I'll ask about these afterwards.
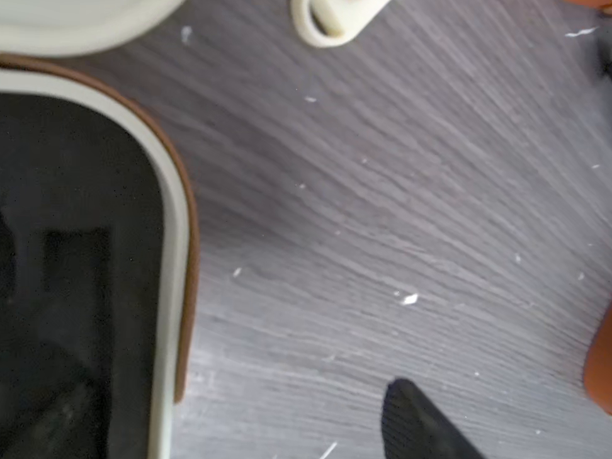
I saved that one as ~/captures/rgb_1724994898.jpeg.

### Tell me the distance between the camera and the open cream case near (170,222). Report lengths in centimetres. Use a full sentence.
Measured from the camera, the open cream case near (170,222) is 8.9 cm away.

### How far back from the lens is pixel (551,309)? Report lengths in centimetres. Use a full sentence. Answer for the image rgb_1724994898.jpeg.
The range from the camera to pixel (551,309) is 22.6 cm.

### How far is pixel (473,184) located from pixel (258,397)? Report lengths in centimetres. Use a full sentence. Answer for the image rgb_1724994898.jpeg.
The distance separating pixel (473,184) and pixel (258,397) is roughly 9.9 cm.

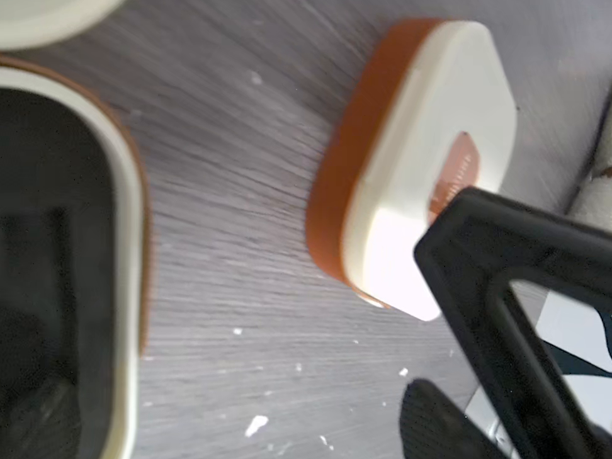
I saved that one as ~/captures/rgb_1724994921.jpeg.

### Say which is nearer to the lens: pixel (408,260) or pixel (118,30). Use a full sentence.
Weighing pixel (408,260) against pixel (118,30) for camera distance, the nearer is pixel (118,30).

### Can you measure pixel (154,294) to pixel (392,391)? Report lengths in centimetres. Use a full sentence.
Measured in 3D, the distance from pixel (154,294) to pixel (392,391) is 21.7 cm.

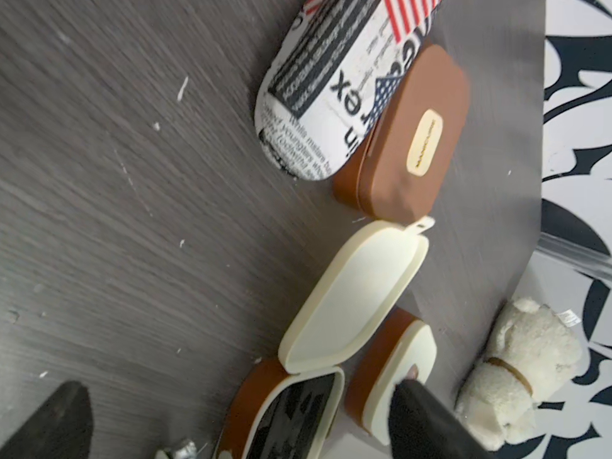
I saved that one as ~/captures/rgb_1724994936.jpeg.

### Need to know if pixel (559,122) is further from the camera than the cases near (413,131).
Yes

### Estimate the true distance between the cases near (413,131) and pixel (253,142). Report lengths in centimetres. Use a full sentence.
distance from the cases near (413,131) to pixel (253,142) is roughly 11.6 cm

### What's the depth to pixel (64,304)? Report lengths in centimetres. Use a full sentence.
Seen from the camera, pixel (64,304) lies at a depth of 15.4 cm.

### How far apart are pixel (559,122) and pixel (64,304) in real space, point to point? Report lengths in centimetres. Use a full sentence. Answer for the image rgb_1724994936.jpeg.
Taking depth into account, pixel (559,122) and pixel (64,304) are 72.3 cm apart.

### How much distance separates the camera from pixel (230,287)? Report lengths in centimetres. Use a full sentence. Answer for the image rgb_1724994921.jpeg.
As far as I can tell, pixel (230,287) is 14.4 cm from the camera.

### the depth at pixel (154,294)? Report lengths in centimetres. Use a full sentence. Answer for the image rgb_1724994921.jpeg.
Pixel (154,294) sits 12.0 cm from the camera.

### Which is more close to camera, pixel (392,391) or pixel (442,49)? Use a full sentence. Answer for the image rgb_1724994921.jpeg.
The nearer to the camera, of pixel (392,391) and pixel (442,49), is pixel (442,49).

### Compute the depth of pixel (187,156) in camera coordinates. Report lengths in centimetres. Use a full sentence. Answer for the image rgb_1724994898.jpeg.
The depth of pixel (187,156) is 9.2 cm.

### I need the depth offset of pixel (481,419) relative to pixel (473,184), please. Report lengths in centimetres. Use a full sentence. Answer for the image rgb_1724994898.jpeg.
The additional distance from the camera to pixel (481,419), beyond pixel (473,184), is 5.7 cm.

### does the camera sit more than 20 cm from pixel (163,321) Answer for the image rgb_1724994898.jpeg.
No

